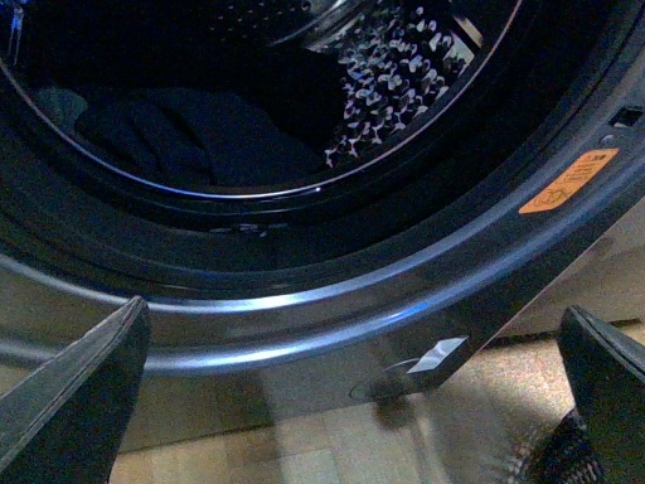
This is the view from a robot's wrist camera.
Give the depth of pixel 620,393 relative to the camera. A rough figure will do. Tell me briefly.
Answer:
Depth: 8 centimeters.
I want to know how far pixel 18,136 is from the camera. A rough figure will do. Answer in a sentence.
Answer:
It's roughly 25 centimeters from the lens.
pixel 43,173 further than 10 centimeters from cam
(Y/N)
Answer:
Y
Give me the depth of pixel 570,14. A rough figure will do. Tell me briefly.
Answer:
Around 28 centimeters.
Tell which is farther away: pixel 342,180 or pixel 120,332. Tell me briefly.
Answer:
Pixel 342,180.
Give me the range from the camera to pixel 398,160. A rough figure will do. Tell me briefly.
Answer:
Maybe 40 centimeters.
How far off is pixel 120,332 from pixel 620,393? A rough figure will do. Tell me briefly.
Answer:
Approximately 8 centimeters.
